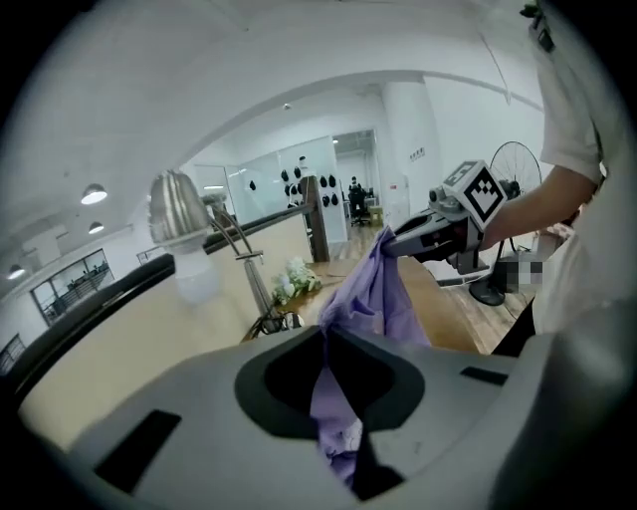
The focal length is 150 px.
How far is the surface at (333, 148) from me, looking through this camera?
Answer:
280.3cm
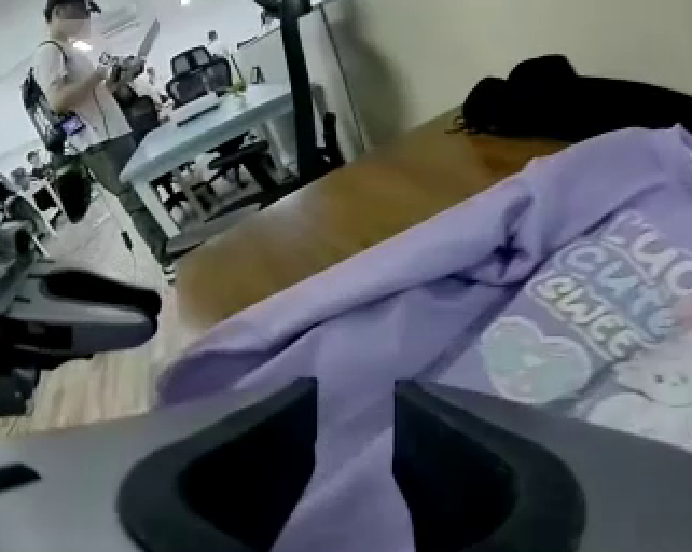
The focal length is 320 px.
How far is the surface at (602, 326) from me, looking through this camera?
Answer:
15.3cm
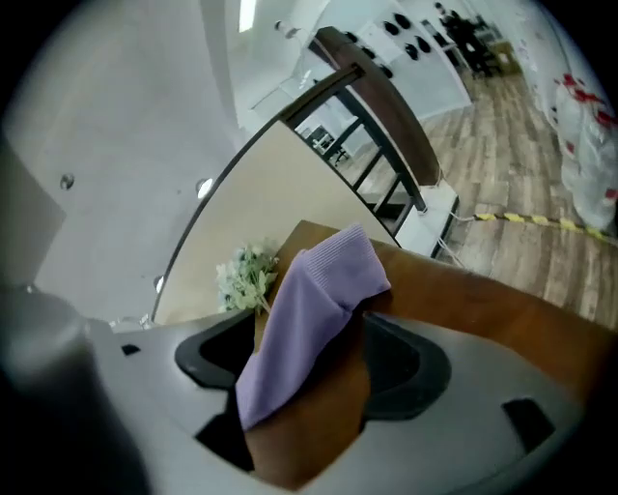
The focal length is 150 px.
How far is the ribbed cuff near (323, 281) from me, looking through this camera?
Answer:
11.0cm
